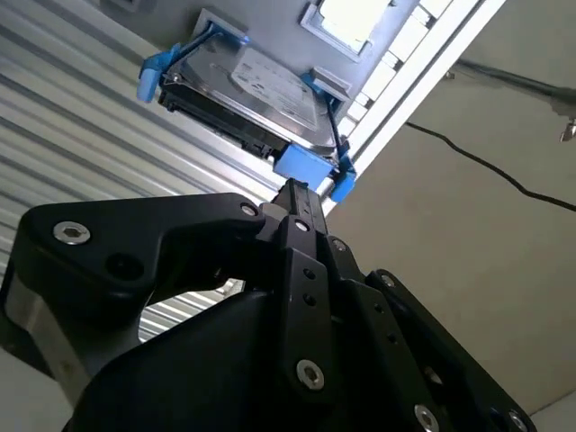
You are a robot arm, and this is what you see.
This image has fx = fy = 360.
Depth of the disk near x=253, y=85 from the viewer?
20.8 cm
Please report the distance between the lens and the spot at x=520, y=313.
167.1 cm
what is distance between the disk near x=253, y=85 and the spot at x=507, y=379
236.4 cm
